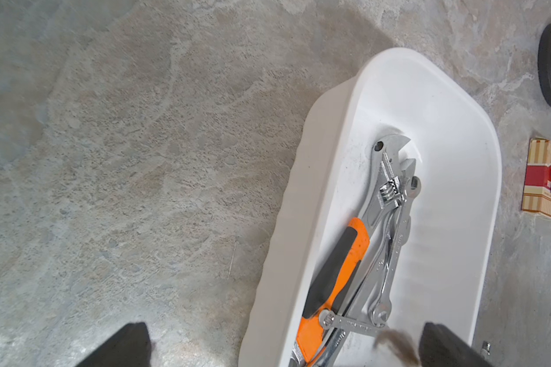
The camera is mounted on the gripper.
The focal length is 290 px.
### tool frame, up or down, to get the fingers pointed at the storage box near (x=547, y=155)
down

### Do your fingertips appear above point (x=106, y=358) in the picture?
yes

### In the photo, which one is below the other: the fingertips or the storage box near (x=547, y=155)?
the fingertips

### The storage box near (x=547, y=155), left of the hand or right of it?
right

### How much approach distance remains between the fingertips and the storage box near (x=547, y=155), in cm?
26.9

